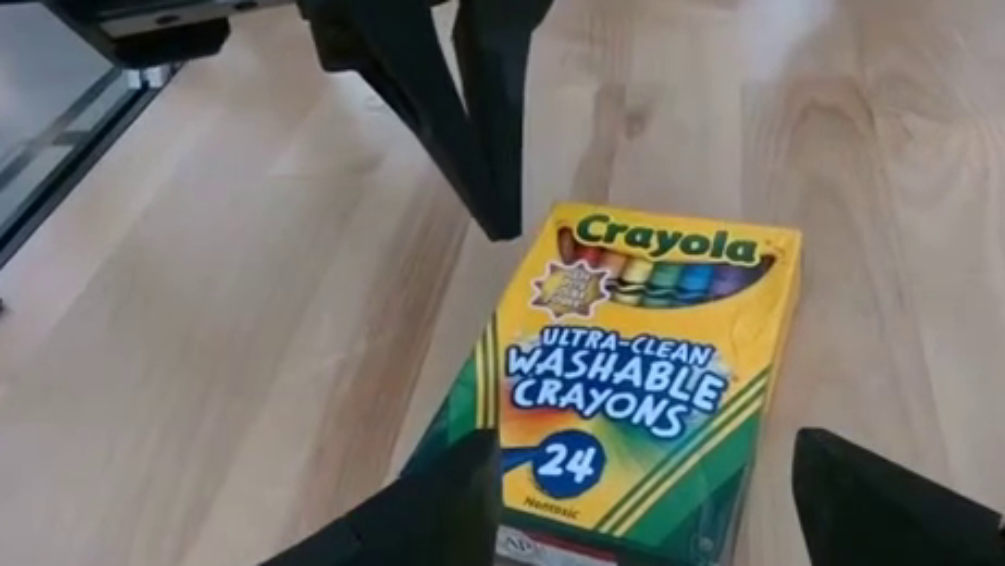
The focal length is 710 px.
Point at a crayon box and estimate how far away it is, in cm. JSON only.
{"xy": [614, 375], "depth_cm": 16.7}
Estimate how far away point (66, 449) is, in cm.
20.7
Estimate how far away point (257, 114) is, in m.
0.315
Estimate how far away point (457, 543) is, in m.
0.081
